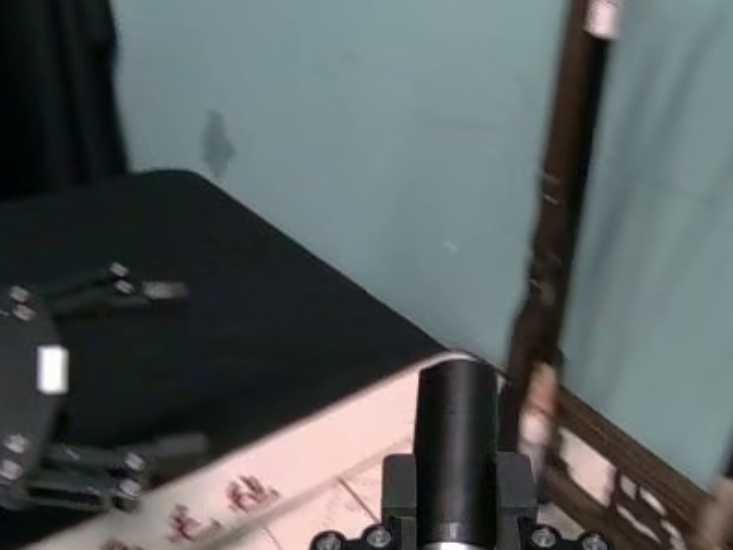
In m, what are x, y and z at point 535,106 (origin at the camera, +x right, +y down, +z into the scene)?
(0.095, -0.095, 0.400)

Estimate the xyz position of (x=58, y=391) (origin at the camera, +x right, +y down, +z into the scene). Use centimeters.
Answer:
(-11.7, 4.4, 28.8)

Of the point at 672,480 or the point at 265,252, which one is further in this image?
the point at 265,252

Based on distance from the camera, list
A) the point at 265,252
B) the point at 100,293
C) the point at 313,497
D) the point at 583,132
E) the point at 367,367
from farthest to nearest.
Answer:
the point at 265,252
the point at 367,367
the point at 313,497
the point at 100,293
the point at 583,132

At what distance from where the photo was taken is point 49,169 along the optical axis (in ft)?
3.035

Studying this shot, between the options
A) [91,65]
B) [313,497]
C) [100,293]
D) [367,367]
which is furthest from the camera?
[91,65]

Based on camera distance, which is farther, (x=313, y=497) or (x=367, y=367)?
(x=367, y=367)

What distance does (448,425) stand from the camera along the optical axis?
165 millimetres

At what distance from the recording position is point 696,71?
1.047 feet

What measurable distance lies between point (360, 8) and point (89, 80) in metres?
0.529

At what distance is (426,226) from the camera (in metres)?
0.508

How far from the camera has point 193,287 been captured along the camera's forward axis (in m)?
0.582

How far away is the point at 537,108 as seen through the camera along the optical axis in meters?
0.399

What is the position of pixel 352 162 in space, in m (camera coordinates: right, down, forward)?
(-0.010, -0.086, 0.556)

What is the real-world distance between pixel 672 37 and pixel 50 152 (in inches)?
31.29

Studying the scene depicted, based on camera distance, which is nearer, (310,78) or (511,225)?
(511,225)

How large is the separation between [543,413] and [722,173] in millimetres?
140

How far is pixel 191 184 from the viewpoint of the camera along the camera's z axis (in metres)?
0.744

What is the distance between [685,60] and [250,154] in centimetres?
44.0

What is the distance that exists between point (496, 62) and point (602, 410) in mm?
215

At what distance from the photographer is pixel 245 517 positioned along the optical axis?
39.1cm

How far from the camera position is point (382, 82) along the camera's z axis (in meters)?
0.500

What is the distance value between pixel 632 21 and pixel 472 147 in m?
0.135
